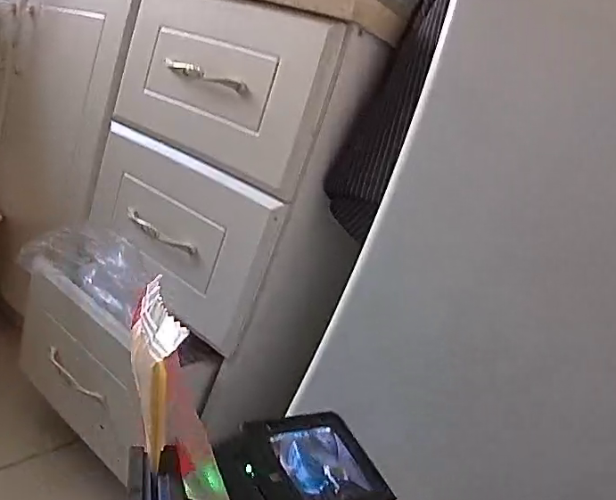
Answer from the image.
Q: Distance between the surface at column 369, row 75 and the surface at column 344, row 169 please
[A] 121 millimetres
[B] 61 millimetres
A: A
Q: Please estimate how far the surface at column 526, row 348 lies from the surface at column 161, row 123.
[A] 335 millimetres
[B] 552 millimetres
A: B
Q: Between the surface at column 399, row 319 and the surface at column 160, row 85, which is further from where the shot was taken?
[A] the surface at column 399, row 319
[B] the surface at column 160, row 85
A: B
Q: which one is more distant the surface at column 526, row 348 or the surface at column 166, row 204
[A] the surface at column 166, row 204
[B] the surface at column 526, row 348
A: A
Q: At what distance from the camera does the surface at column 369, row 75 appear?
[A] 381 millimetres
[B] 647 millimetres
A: B
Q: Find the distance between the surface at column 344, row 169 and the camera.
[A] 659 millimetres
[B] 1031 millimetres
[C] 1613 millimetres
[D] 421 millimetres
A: A
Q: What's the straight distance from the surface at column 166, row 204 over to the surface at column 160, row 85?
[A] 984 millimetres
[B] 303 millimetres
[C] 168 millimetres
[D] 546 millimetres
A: C
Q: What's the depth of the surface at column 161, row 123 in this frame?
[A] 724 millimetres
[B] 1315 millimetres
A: A
